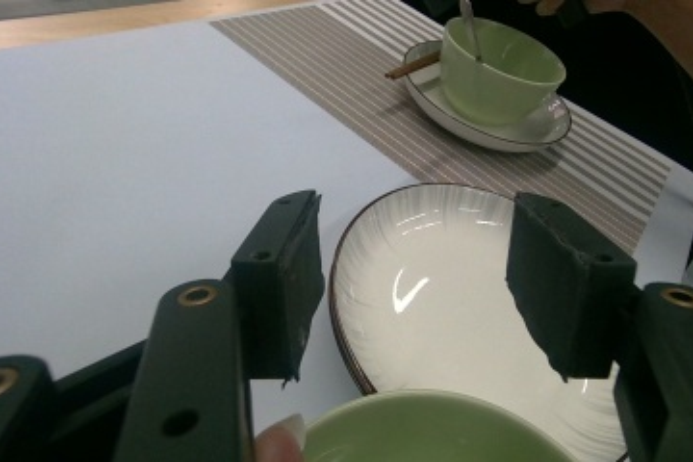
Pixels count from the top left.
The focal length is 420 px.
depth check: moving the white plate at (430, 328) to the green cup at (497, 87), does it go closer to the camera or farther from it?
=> Farther
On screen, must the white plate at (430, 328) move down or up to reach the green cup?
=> Up
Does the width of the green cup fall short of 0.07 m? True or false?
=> False
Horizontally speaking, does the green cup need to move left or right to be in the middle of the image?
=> Left
